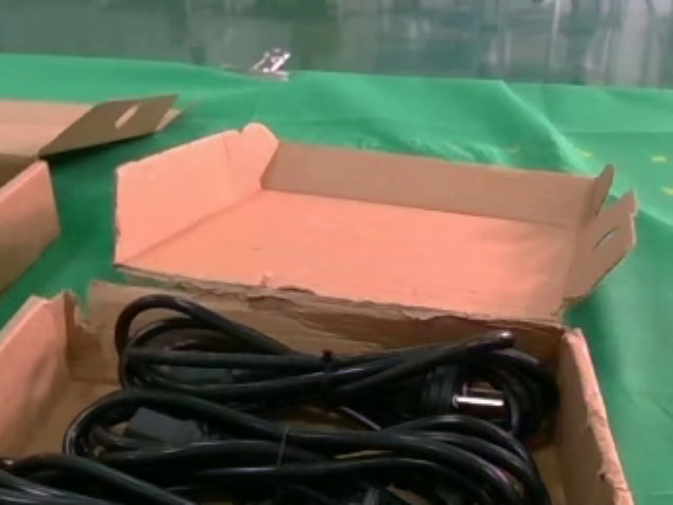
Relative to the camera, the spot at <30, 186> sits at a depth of 0.466 meters.
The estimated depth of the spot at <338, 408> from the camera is 0.322 meters.
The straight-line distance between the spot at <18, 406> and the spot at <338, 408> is 0.135 meters.
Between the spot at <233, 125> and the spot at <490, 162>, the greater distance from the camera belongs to the spot at <233, 125>.
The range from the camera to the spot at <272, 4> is 3.445 meters.
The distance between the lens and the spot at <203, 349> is 0.353 meters.
